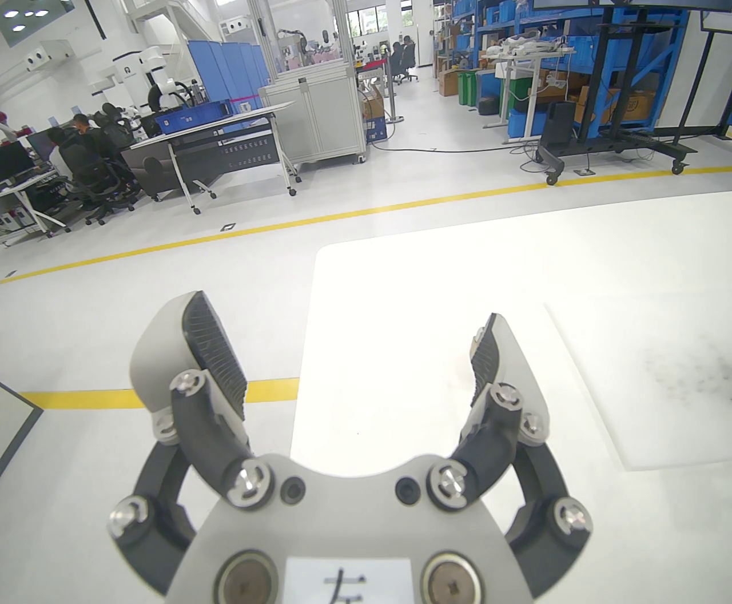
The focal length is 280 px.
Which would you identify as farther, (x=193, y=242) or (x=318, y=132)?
(x=318, y=132)

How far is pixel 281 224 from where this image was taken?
2273 millimetres

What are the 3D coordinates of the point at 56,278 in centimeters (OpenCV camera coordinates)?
(-281.8, -23.3, 238.1)

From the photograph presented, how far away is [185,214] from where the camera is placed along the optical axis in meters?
2.878

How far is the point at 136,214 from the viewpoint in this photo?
10.448ft

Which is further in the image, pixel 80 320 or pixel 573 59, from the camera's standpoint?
pixel 573 59

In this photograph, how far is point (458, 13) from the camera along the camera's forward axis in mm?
4417

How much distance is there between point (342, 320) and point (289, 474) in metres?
0.323

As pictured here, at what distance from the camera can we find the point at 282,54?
2.575 m

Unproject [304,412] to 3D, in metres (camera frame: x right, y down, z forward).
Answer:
(-0.057, 0.121, 0.301)

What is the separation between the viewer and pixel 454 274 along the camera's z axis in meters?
0.411

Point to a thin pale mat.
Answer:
[657, 370]

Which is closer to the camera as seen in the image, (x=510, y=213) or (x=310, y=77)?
(x=510, y=213)

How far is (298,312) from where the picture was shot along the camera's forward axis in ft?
4.863

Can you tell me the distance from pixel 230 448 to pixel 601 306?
16.70 inches

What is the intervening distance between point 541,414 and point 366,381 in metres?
0.243

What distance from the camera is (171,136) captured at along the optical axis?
230.9 cm

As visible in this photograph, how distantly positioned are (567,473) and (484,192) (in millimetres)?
2264
